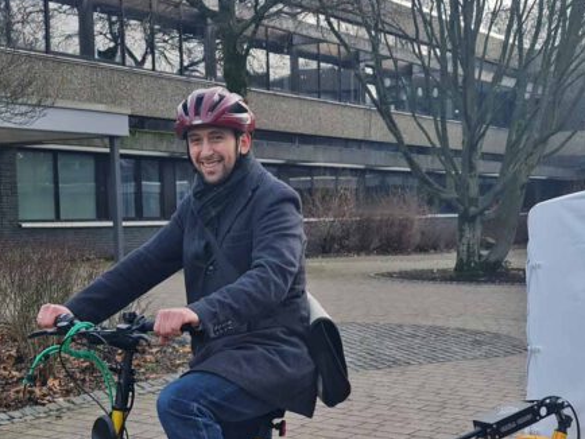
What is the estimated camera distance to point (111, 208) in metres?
31.3

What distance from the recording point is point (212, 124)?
3686 millimetres

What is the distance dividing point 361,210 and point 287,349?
93.7 ft

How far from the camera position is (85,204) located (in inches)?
1266

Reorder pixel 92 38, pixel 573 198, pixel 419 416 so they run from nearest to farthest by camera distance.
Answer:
pixel 573 198 → pixel 419 416 → pixel 92 38

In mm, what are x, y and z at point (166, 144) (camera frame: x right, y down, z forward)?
(-3773, -2213, 33638)

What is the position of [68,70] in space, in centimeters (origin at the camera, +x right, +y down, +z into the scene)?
(-624, -411, 3148)

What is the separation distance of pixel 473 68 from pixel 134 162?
1447 centimetres

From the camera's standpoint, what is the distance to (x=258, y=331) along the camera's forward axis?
362 cm

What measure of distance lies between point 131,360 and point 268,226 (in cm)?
64

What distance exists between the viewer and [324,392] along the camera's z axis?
12.2 ft

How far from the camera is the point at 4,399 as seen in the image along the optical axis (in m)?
8.63

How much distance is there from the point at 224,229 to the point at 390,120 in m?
19.7

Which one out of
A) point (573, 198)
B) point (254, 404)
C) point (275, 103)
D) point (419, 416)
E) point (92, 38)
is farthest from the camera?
point (275, 103)

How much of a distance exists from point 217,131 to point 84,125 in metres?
23.2

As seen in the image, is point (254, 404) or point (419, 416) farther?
point (419, 416)

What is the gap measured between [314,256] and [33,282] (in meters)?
20.9

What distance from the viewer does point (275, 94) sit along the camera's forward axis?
4094 cm

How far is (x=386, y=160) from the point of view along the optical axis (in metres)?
46.6

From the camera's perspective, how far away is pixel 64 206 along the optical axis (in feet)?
103

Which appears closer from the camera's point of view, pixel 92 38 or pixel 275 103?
pixel 92 38

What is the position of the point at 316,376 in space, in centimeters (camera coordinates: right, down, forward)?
(8, 53, 372)
